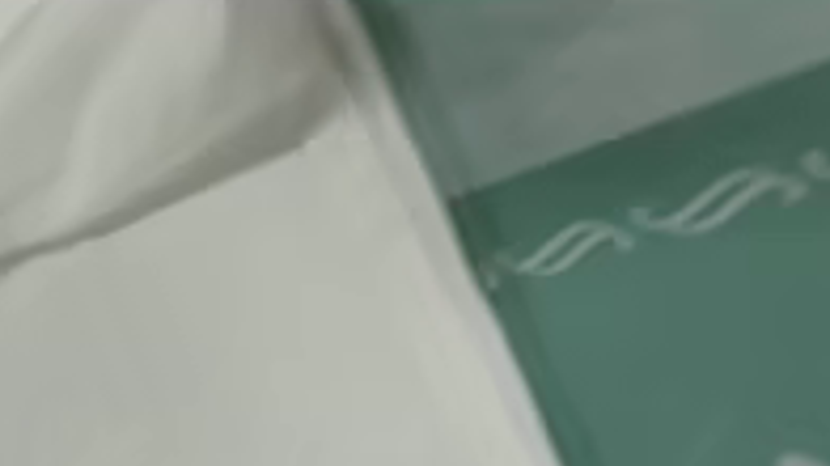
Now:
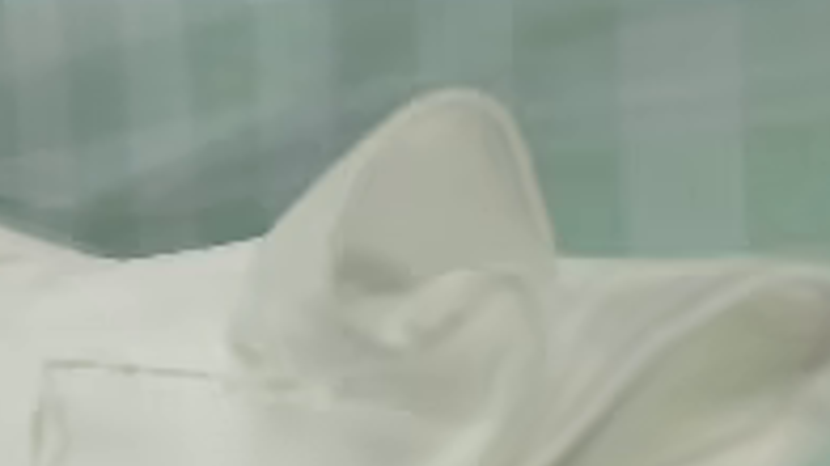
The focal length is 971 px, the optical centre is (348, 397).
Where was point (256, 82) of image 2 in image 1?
out of view
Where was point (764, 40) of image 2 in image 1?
out of view
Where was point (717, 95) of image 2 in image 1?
out of view
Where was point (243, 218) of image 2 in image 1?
out of view
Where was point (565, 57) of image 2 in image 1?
out of view
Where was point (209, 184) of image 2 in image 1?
out of view
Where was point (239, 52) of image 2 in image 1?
out of view
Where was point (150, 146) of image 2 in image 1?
out of view
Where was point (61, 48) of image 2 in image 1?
out of view
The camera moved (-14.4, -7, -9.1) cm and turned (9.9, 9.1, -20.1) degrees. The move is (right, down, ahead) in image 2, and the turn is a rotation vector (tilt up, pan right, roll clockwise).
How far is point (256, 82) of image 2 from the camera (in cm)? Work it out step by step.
Same point in image 1: out of view, so can't triangulate
Estimated depth ~ 41.3 cm
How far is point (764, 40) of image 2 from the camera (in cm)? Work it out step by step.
Same point in image 1: out of view, so can't triangulate
Estimated depth ~ 30.5 cm
